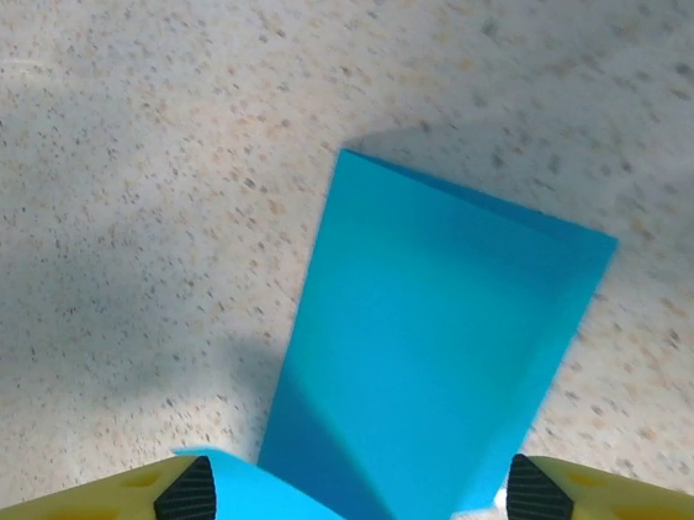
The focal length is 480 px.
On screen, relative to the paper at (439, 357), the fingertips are lower.
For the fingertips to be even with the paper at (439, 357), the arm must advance 63 mm.
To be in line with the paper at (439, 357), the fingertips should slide 26 mm right.
